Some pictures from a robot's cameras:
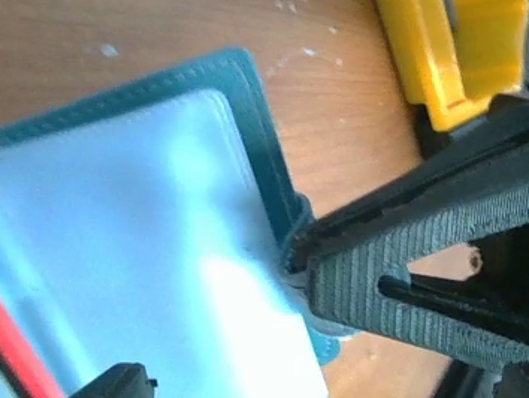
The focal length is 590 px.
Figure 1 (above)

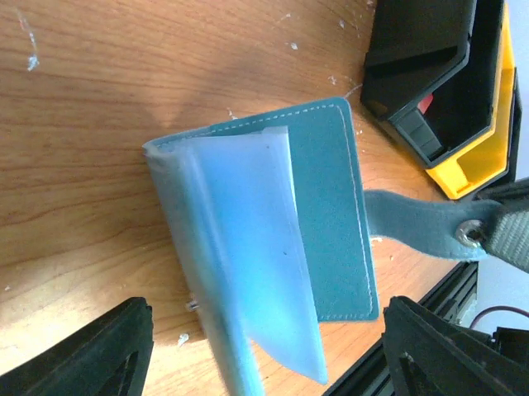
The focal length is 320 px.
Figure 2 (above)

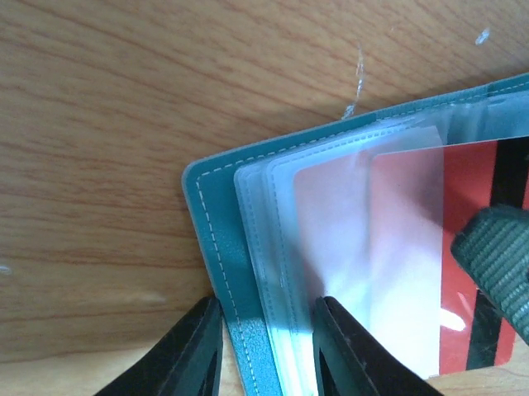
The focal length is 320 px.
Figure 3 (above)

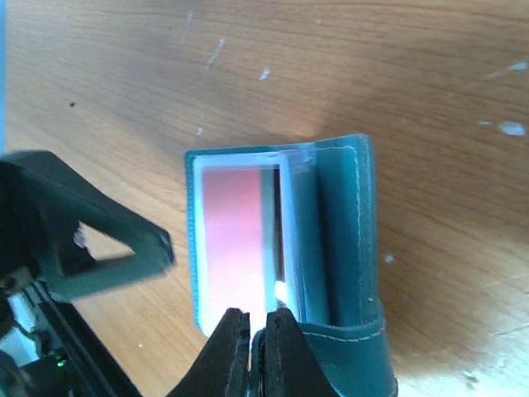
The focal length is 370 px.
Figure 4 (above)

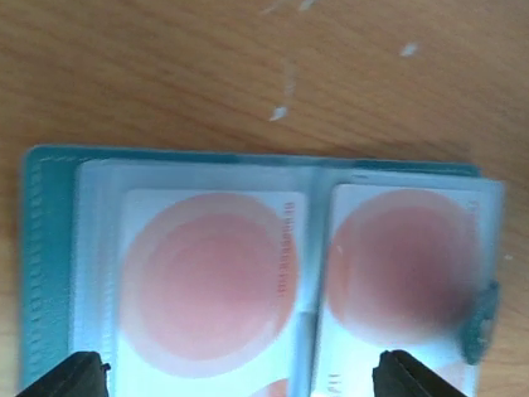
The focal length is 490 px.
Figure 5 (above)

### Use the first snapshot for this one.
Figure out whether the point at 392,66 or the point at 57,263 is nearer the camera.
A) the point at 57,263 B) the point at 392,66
A)

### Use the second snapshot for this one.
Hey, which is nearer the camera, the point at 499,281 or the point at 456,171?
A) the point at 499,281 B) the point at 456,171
B)

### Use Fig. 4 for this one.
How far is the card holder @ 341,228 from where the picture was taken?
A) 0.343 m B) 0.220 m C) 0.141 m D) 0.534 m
C)

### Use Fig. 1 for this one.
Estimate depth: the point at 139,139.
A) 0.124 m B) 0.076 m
A)

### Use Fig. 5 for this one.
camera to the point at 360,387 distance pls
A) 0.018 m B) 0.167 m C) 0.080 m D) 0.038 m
B)

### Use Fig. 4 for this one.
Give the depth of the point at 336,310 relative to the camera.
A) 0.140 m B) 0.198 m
A)

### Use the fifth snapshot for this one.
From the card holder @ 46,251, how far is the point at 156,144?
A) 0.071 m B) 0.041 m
B)

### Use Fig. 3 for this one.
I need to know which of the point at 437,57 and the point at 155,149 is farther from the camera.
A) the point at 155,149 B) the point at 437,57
B)

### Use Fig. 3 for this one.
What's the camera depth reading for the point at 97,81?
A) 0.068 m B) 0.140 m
A)

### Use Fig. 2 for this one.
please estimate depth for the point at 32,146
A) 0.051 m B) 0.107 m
B)

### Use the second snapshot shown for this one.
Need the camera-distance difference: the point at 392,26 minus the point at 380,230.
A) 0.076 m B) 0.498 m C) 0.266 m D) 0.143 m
D)

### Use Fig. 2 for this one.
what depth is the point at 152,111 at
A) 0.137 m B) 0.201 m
A)

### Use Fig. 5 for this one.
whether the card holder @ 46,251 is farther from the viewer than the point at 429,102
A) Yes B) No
B)

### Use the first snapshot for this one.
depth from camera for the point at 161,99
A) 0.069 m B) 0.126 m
B)

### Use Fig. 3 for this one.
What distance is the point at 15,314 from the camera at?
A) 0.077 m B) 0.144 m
A)

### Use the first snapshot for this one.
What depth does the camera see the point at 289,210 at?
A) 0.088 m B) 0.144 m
B)

